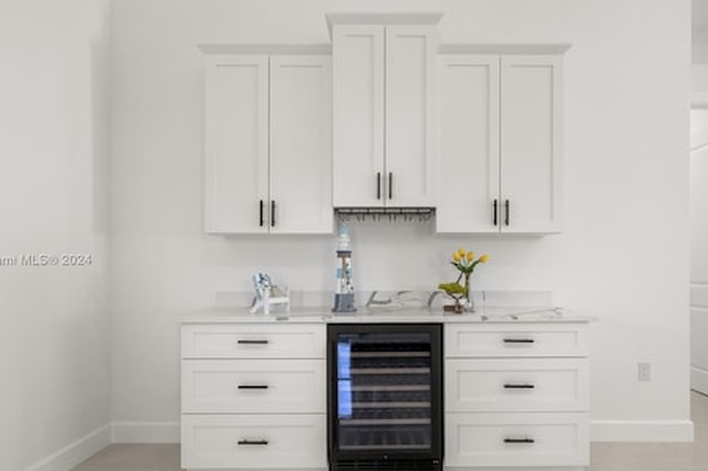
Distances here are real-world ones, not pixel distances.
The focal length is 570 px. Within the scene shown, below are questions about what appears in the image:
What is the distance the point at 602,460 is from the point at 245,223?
8.24 ft

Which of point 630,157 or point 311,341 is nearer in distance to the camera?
point 311,341

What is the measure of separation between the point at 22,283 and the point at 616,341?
137 inches

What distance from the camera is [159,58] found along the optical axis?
3.84 metres

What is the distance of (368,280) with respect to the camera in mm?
3666

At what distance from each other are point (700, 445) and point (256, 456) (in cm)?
276

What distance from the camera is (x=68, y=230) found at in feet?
11.0

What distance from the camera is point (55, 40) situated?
329 cm

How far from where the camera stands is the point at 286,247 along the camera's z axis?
3.70 meters

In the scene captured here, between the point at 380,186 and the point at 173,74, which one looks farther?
the point at 173,74

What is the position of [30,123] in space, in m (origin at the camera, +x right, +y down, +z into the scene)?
(-1.64, -0.57, 3.03)

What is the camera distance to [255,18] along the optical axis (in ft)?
12.5

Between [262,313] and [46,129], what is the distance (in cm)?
151

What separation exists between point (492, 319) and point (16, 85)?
2.65 metres

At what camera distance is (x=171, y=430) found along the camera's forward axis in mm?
3725

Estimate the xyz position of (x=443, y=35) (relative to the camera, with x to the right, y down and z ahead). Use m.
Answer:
(0.59, -1.31, 3.74)

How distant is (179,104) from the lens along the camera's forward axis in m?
3.82

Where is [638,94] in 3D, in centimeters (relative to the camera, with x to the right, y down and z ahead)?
(187, -92, 364)

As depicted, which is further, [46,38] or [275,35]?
[275,35]

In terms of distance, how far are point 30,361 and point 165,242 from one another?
110 centimetres

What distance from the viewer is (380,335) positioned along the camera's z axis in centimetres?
293
